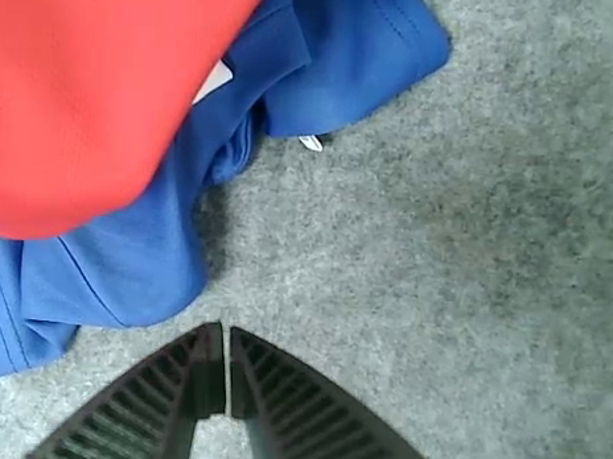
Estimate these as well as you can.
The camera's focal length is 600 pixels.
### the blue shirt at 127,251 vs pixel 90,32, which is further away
The blue shirt at 127,251.

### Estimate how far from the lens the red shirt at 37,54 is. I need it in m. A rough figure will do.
0.11 m.

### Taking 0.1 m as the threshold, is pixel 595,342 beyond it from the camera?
Yes.

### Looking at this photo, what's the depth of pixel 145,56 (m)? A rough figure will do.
0.12 m.

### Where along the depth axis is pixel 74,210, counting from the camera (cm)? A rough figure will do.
13 cm.

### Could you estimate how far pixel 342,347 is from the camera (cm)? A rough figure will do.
23 cm.

